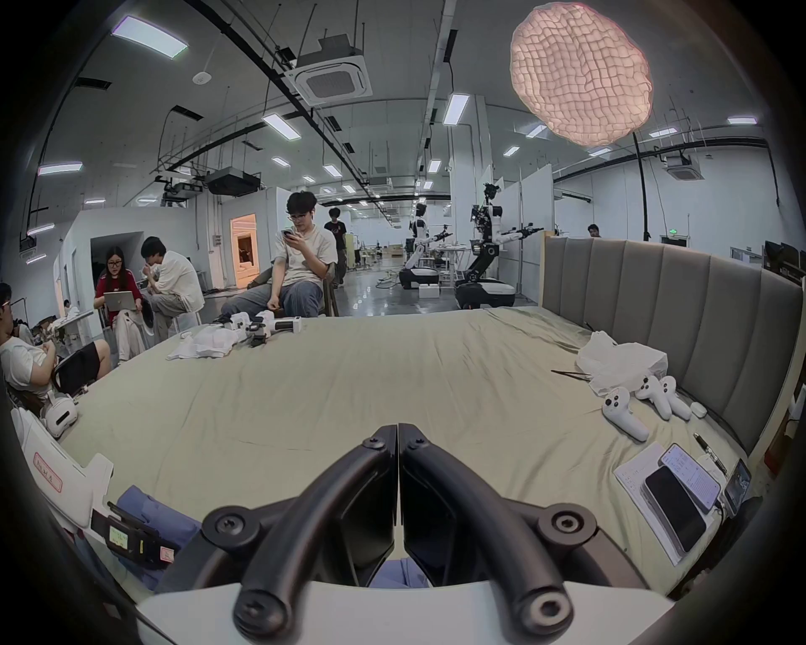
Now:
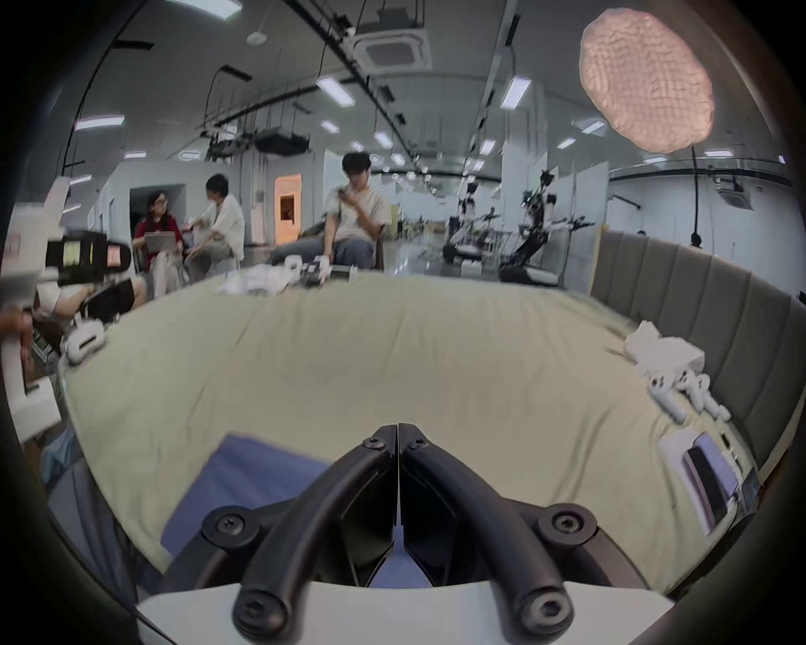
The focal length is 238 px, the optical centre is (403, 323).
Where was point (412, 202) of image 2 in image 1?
[369, 229]
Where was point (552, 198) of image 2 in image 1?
[498, 210]
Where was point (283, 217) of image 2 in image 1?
[242, 258]
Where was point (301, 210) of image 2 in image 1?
[258, 250]
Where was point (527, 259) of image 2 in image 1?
[481, 274]
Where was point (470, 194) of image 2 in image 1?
[419, 217]
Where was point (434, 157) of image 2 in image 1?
[384, 183]
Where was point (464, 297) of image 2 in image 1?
[405, 335]
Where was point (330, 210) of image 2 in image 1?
[277, 256]
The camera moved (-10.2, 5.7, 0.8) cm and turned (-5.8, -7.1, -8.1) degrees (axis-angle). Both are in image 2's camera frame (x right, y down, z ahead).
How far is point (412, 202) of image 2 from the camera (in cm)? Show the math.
Same point in image 1: (369, 229)
Lens distortion: too large to triangulate
Estimated depth ≈ 701.2 cm
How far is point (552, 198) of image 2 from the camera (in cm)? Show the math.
Same point in image 1: (498, 210)
Lens distortion: too large to triangulate
Estimated depth ≈ 196.2 cm
